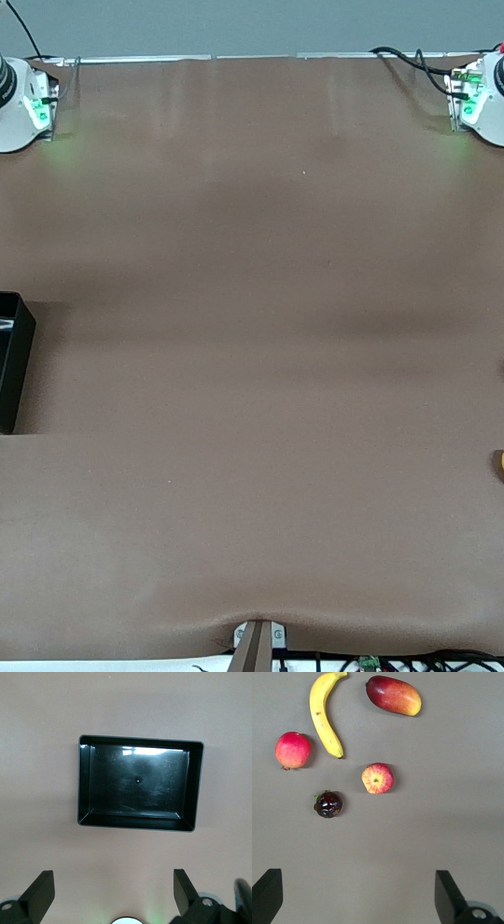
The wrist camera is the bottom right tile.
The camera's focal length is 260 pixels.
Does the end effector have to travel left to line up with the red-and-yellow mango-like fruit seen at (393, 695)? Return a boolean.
False
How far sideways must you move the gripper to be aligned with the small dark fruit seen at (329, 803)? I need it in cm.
Left: 9.0 centimetres
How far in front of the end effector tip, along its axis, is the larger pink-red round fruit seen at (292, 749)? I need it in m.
0.390 metres
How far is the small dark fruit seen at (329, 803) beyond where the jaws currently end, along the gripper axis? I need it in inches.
16.1 inches
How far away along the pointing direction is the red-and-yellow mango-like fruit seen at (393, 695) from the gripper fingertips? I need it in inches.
14.8 inches
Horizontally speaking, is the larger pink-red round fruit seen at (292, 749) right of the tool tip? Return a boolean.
False
